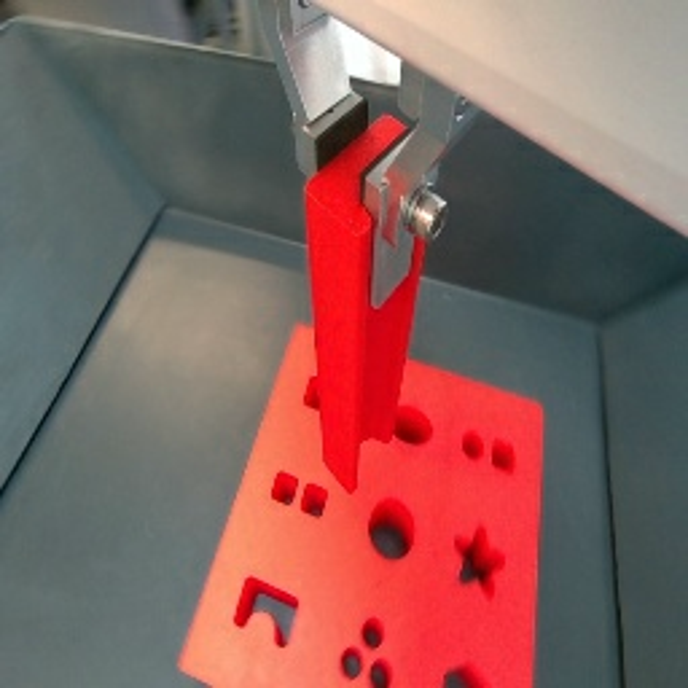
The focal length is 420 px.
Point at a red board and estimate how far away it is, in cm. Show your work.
Pixel: (455, 490)
Edges: (237, 500), (535, 592)
Size in the image = √((535 − 237)² + (592 − 500)²) = 312 px
True size ≈ 22.6 cm
Distance from the camera = focal length × true size / size in the image = 420 × 22.6 / 312 = 30.4 cm
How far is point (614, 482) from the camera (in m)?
0.37
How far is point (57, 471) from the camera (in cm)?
39.0
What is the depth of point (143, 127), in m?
0.48
